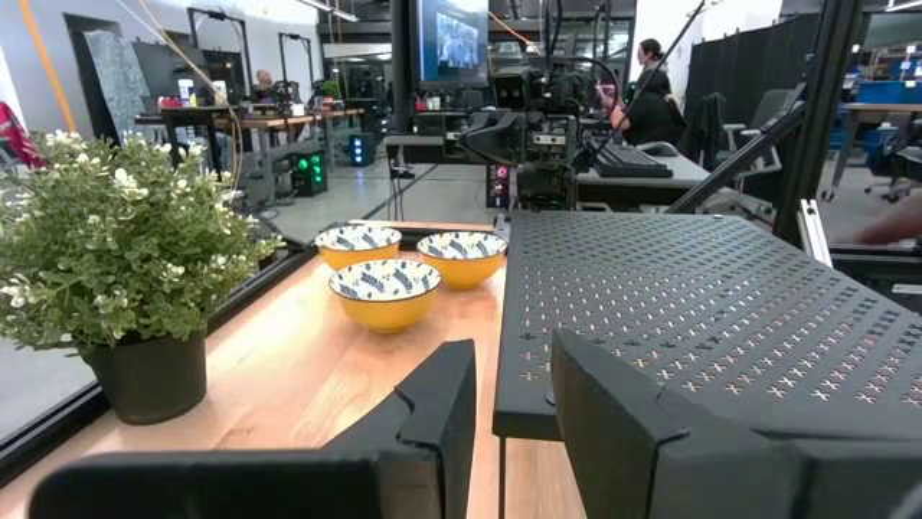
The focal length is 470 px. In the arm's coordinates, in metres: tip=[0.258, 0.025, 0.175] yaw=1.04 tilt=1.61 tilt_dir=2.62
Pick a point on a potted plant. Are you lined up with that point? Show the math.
Potted plant: at (130, 251)
Going straight down, the gripper lands: below the picture
Error right in the picture: about -0.220 m
Error up in the picture: about 0.177 m
Picture right, in the arm's axes = (cos(yaw), sin(yaw)) = (cos(1.04), sin(1.04)) = (0.506, 0.862)
Picture up, in the arm's axes = (-sin(yaw), cos(yaw)) = (-0.862, 0.506)
Move = error right * picture right + error up * picture up = -0.220 * (0.506, 0.862) + 0.177 * (-0.862, 0.506) = (-0.264, -0.100) m
Target = tip + move = (0.258, 0.025) + (-0.264, -0.100) = (-0.006, -0.075) m
Distance to move = sqrt((-0.264)^2 + (-0.100)^2) = 0.282 m
Lined up (within 0.02 m)? 0.282 >= 0.02, so no
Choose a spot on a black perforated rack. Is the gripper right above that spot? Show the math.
Black perforated rack: at (782, 345)
Going straight down, the gripper lands: below the picture
Error right in the picture: about 0.144 m
Error up in the picture: about 0.104 m
Picture right, in the arm's axes = (cos(yaw), sin(yaw)) = (cos(1.04), sin(1.04)) = (0.506, 0.862)
Picture up, in the arm's axes = (-sin(yaw), cos(yaw)) = (-0.862, 0.506)
Move = error right * picture right + error up * picture up = 0.144 * (0.506, 0.862) + 0.104 * (-0.862, 0.506) = (-0.017, 0.177) m
Target = tip + move = (0.258, 0.025) + (-0.017, 0.177) = (0.241, 0.202) m
Distance to move = sqrt((-0.017)^2 + 0.177^2) = 0.178 m
Lined up (within 0.02 m)? 0.178 >= 0.02, so no
